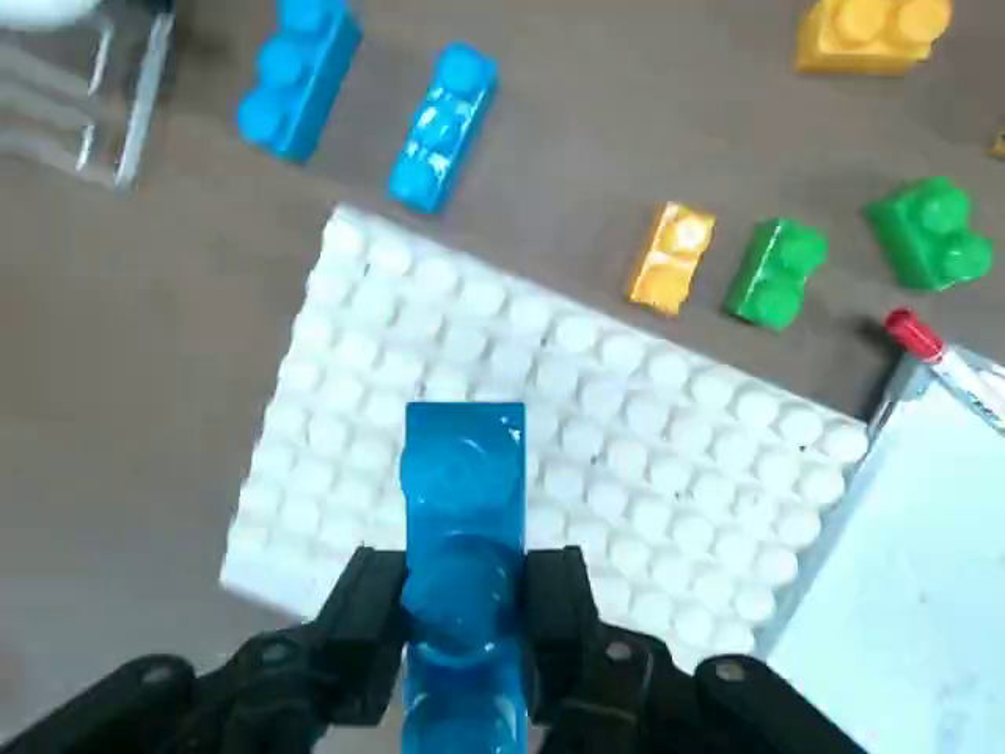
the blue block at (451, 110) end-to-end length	9.3 cm
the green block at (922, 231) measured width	5.1 cm
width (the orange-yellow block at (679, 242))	3.3 cm
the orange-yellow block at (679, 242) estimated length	6.1 cm
